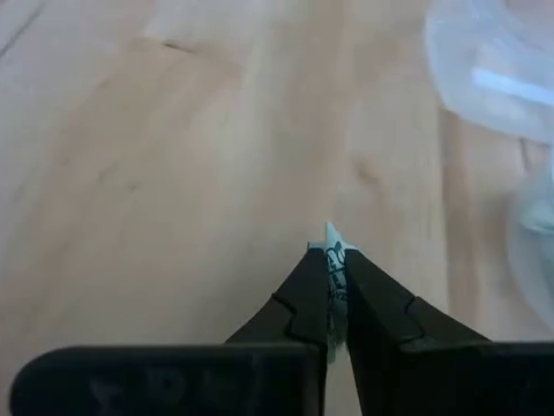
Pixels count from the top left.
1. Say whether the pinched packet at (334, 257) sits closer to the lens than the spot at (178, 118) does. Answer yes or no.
Yes.
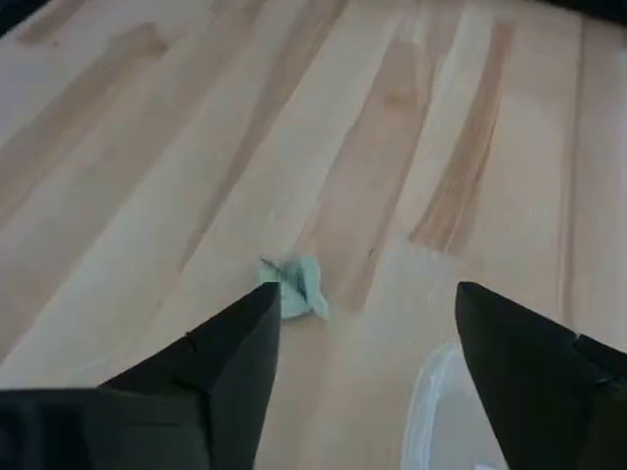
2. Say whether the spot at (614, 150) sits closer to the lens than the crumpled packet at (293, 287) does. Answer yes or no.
No.
